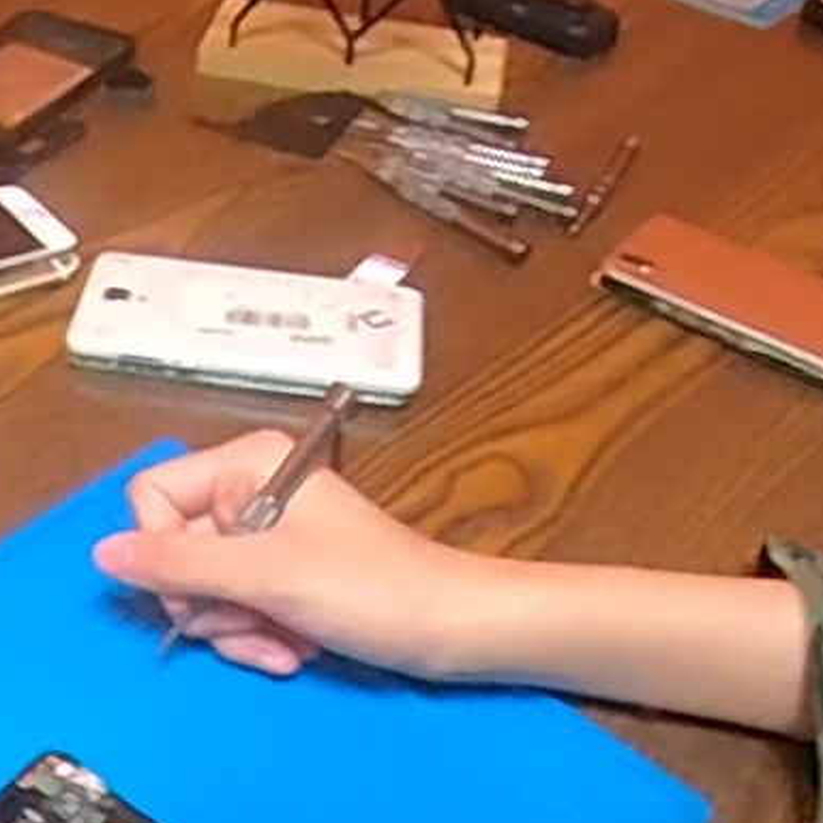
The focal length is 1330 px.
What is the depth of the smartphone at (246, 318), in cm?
55.7
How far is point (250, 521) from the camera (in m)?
0.403
